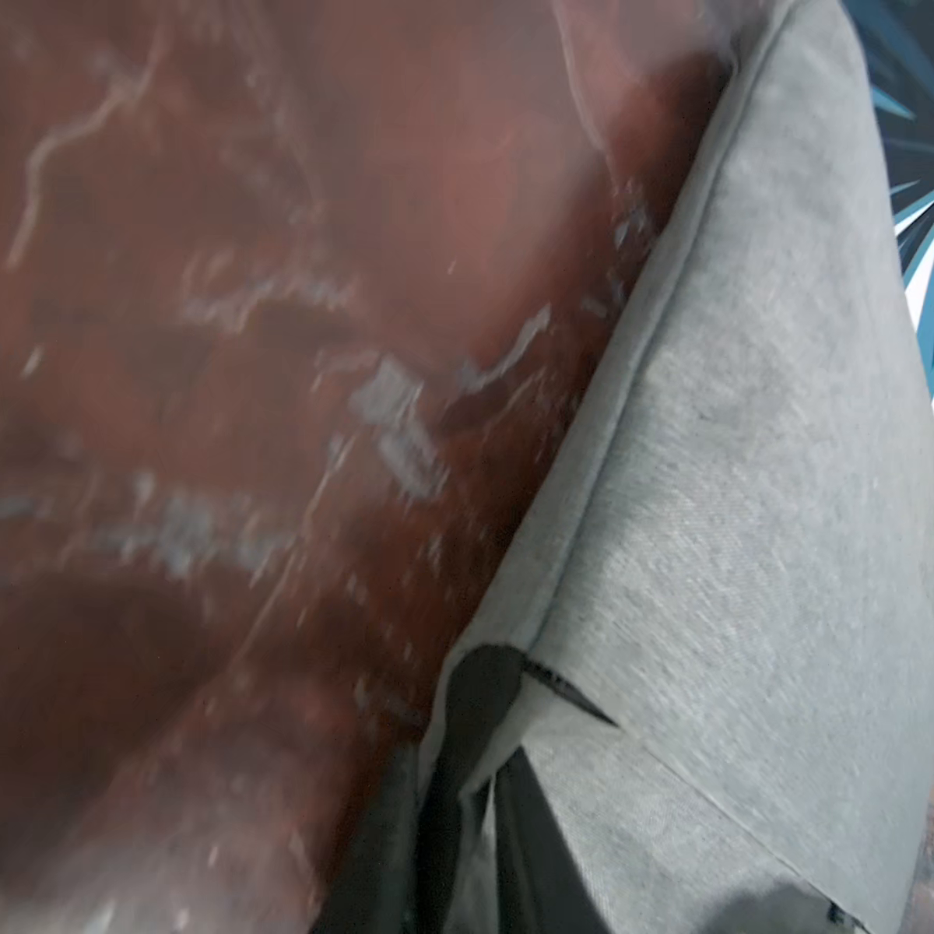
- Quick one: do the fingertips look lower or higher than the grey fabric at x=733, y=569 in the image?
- The fingertips are lower in the image.
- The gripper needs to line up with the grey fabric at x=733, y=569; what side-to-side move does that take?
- 0.072 m right.
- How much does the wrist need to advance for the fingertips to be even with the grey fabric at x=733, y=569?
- 0.046 m along the approach axis.
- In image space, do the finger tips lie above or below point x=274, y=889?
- In the 2D image, the finger tips are above point x=274, y=889.
